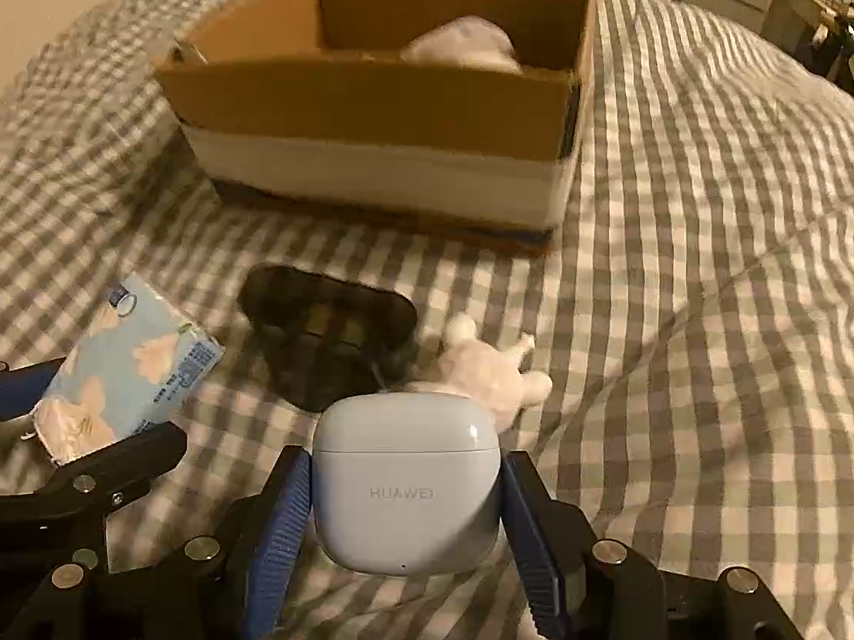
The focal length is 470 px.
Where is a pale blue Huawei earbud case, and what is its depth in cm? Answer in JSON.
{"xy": [406, 489], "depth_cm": 10.4}
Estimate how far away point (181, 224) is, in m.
0.284
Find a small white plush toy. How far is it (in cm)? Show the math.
Pixel: (490, 371)
Opposite edges: (442, 350), (547, 399)
Size in pixels = √((547 − 442)² + (399 − 350)²) = 116 px
Actual size ≈ 5.2 cm
Distance from the camera = focal length × actual size / size in pixels = 470 × 5.2 / 116 = 21.1 cm
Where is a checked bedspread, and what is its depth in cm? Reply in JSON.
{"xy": [750, 322], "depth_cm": 17.1}
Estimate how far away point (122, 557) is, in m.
0.177
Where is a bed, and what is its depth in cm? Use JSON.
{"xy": [375, 251], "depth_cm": 25.2}
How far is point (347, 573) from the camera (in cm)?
17.0
